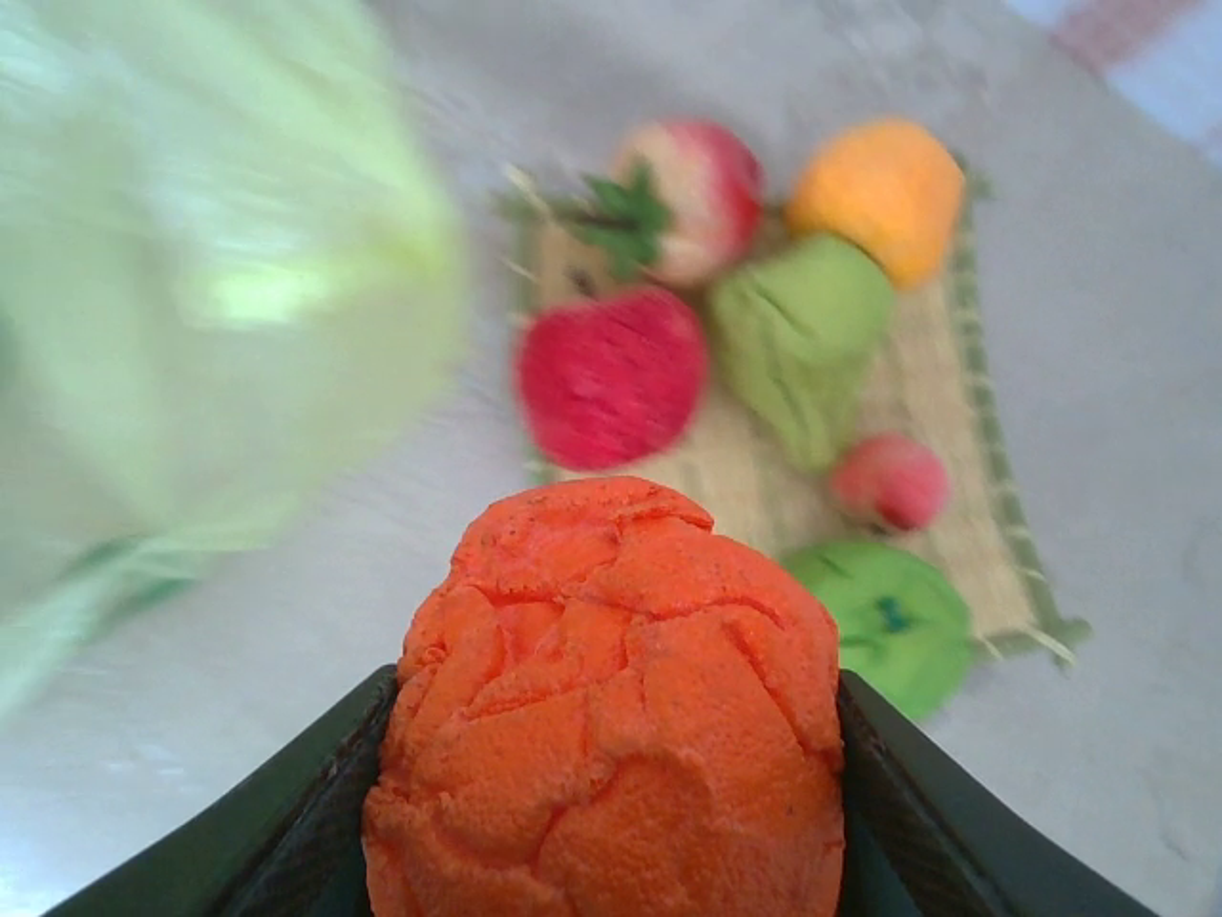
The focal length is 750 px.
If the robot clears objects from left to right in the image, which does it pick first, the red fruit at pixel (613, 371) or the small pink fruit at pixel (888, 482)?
The red fruit
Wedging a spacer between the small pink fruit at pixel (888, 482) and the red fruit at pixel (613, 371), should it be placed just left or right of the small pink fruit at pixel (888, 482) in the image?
Left
